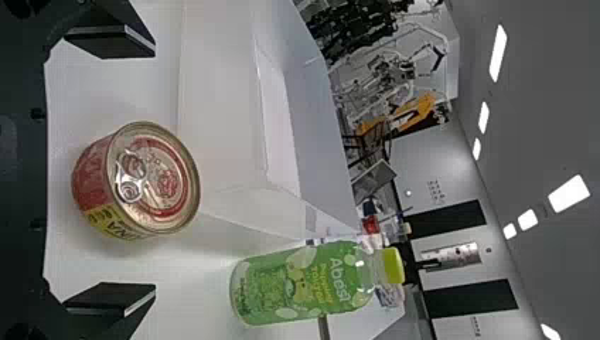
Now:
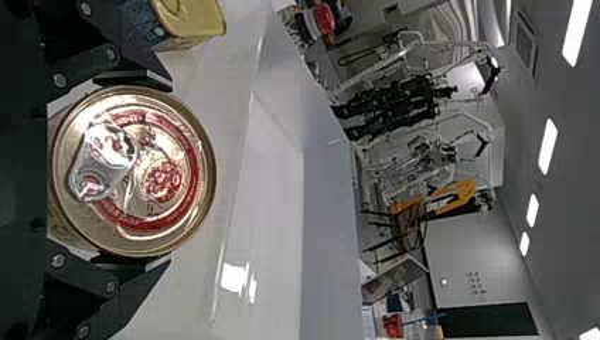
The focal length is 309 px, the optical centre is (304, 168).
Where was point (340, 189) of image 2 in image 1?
[322, 103]
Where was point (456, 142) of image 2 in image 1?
[414, 57]
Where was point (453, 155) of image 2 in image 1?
[412, 71]
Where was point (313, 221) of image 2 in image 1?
[302, 135]
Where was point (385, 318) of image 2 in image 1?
[363, 219]
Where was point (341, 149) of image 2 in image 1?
[318, 68]
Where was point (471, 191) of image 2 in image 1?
[430, 106]
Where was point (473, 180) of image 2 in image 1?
[431, 95]
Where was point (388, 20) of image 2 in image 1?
out of view
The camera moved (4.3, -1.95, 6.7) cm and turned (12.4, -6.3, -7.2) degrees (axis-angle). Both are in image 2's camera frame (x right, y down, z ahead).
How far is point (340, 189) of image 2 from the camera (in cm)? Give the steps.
Match in image 1: (322, 103)
Lens distortion: small
Corrected for the turn = (322, 103) rotated by (-12.4, 6.3, 7.2) degrees = (360, 175)
Disparity in x = 360 - 340 = 20 px
Pixels from centre = 360 - 304 = 56 px
Depth = (focal length · move right - pixels from centre · move ahead) / disparity = (309 · 4.3 - 56 · 6.7) / 20 = (1328.7 - 375.2) / 20 = 953.5 / 20 = 47.7 cm
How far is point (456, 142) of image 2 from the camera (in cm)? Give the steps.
Match in image 1: (414, 57)
Lens distortion: small
Corrected for the turn = (414, 57) rotated by (-12.4, 6.3, 7.2) degrees = (457, 141)
Disparity in x = 457 - 456 = 1 px, too small to triangulate
Depth by eye ≈ 368.9 cm
